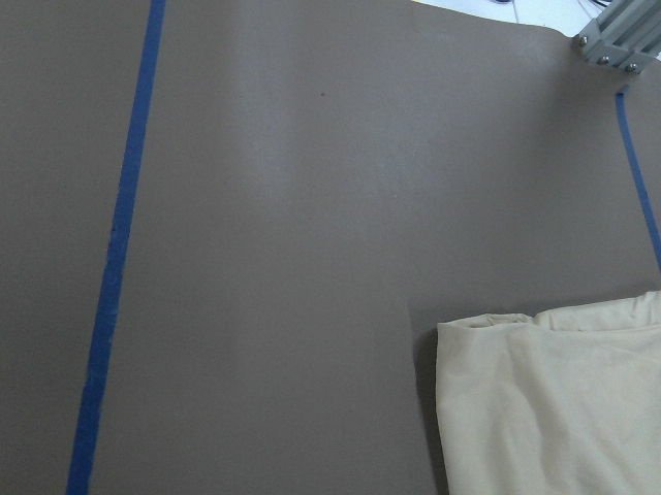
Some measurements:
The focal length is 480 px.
Question: Let me know the depth of point (484, 405).
[1] 11.5 in
[2] 6.0 in
Answer: [1]

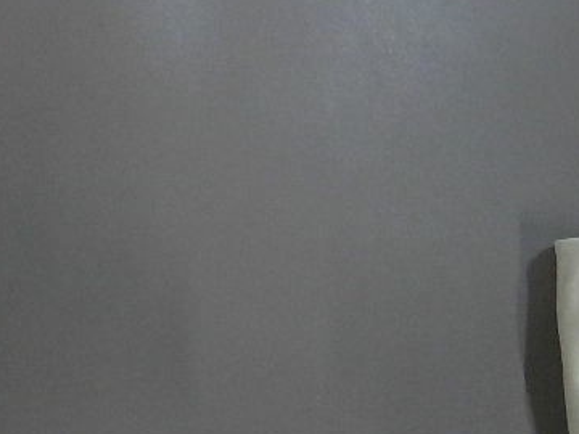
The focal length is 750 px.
Question: Let me know the depth of point (272, 349).
[1] 17.3 in
[2] 10.1 in
[3] 5.9 in
Answer: [2]

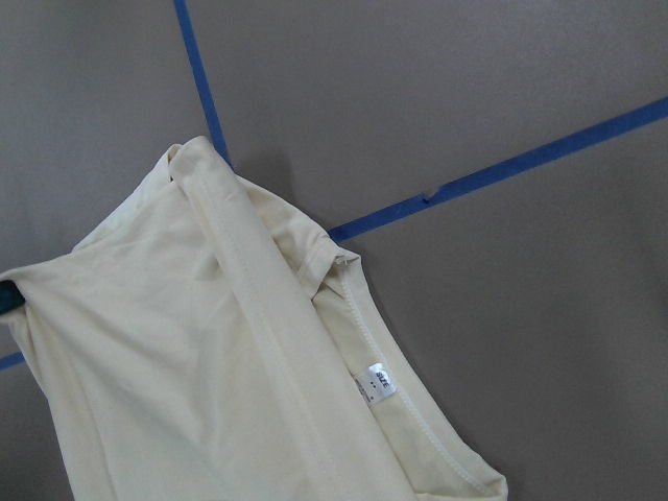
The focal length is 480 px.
Question: Let me know the depth of point (365, 201).
[1] 37.2 in
[2] 21.2 in
[3] 12.1 in
[4] 6.9 in
Answer: [3]

